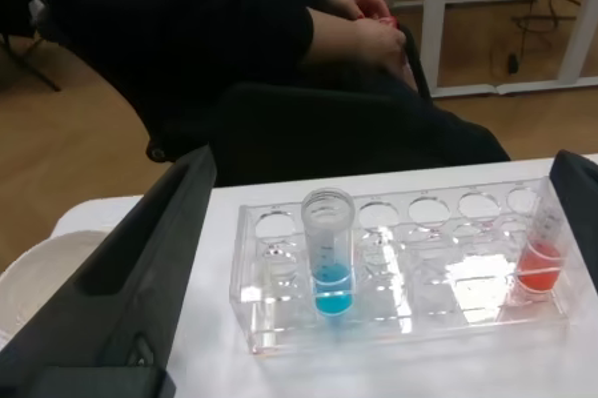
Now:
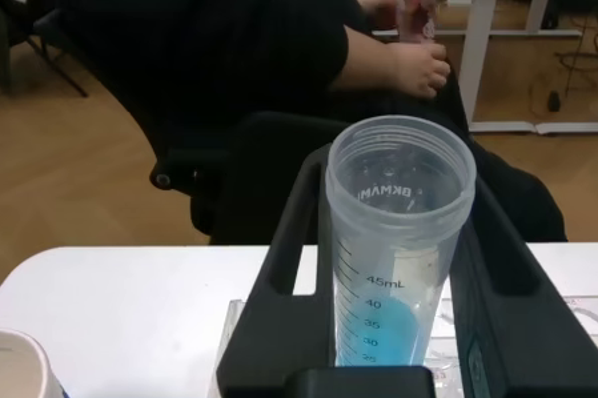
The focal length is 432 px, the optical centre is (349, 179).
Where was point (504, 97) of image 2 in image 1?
[465, 63]
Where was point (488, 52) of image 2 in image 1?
[446, 20]
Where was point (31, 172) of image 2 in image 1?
[15, 168]
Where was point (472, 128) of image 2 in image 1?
[435, 93]
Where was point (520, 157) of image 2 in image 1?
[482, 118]
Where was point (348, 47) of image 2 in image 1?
[313, 26]
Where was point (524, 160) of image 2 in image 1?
[486, 120]
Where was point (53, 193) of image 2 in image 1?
[41, 186]
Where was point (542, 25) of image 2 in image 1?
out of view
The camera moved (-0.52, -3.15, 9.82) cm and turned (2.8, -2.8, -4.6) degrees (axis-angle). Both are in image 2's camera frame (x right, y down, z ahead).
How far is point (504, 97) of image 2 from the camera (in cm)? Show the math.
In image 1: (465, 63)
Lens distortion: small
Without the rotation = (465, 63) rotated by (-2.8, 2.8, 4.6) degrees = (495, 94)
Shift in x = 495 - 504 = -9 px, too small to triangulate
Depth by eye ≈ 188.6 cm
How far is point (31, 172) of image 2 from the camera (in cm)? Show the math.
In image 1: (15, 168)
Lens distortion: small
Without the rotation = (15, 168) rotated by (-2.8, 2.8, 4.6) degrees = (49, 164)
Shift in x = 49 - 31 = 18 px
Pixels from centre = 49 - 349 = -300 px
Depth = (focal length · move right - pixels from centre · move ahead) / shift = (432 · (-0.52) - (-300) · 9.82) / 18 = (-224.64 - (-2946)) / 18 = 2721.36 / 18 = 151.2 cm
